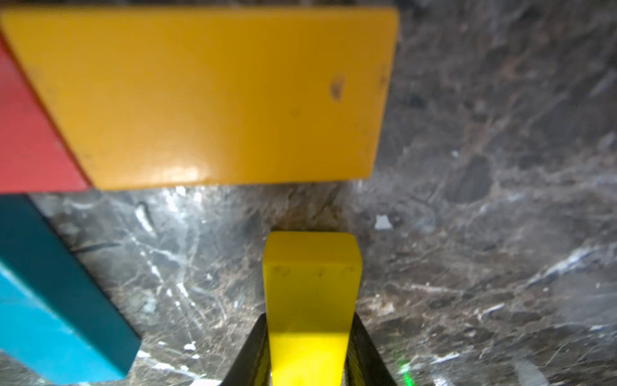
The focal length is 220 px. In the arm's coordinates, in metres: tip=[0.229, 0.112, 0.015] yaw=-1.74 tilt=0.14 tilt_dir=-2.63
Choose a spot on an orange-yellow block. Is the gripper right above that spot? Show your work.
Orange-yellow block: pixel (181, 94)
Going straight down, the gripper lands at: (307, 320)
Error right in the image: about -0.024 m
Error up in the image: about 0.088 m
Image right, in the arm's axes = (cos(yaw), sin(yaw)) = (cos(-1.74), sin(-1.74)) = (-0.168, -0.986)
Image up, in the arm's axes = (-sin(yaw), cos(yaw)) = (0.986, -0.168)
Move = error right * image right + error up * image up = -0.024 * (-0.168, -0.986) + 0.088 * (0.986, -0.168) = (0.091, 0.009) m
New position = tip + move = (0.229, 0.112) + (0.091, 0.009) = (0.320, 0.121) m
Distance to move = sqrt(0.091^2 + 0.009^2) = 0.091 m
Lined up (within 0.02 m)? 0.091 >= 0.02, so no
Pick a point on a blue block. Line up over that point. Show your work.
Blue block: pixel (65, 333)
Going straight down, the gripper lands at: (307, 320)
Error right in the image: about -0.083 m
Error up in the image: about 0.018 m, after correcting for the viewing angle (in raw pixels, the point is below the landing spot)
Image right, in the arm's axes = (cos(yaw), sin(yaw)) = (cos(-1.74), sin(-1.74)) = (-0.168, -0.986)
Image up, in the arm's axes = (-sin(yaw), cos(yaw)) = (0.986, -0.168)
Move = error right * image right + error up * image up = -0.083 * (-0.168, -0.986) + 0.018 * (0.986, -0.168) = (0.032, 0.079) m
New position = tip + move = (0.229, 0.112) + (0.032, 0.079) = (0.261, 0.191) m
Distance to move = sqrt(0.032^2 + 0.079^2) = 0.085 m
Already lined up (within 0.02 m)? 0.085 >= 0.02, so no
